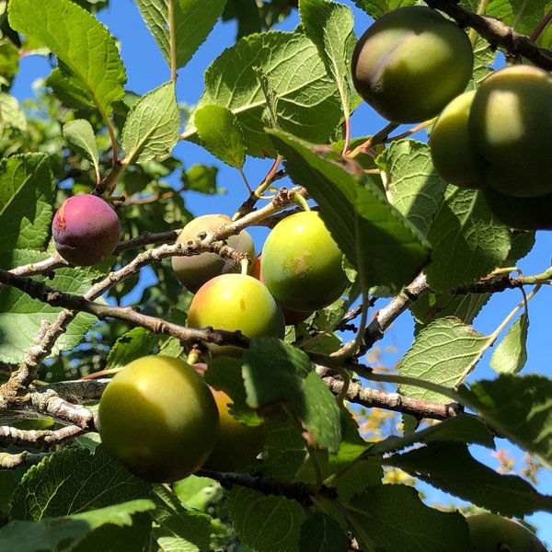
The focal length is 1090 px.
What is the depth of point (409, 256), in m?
0.320
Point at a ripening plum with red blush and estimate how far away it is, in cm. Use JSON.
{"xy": [86, 230], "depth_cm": 47.7}
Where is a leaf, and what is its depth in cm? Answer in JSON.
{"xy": [355, 215], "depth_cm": 31.1}
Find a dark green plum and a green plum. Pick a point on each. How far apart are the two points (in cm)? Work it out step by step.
Dark green plum: pixel (411, 63), depth ≈ 32.9 cm
Green plum: pixel (158, 419), depth ≈ 31.2 cm
Offset in the image plane ≈ 12.9 cm
Depth offset = 32.9 - 31.2 = 1.7 cm
Straight-line distance = √(offset in the image plane² + depth offset²) = √(12.9² + 1.7²) = 13.0 cm
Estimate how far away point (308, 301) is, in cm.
39.2
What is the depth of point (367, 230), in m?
0.316
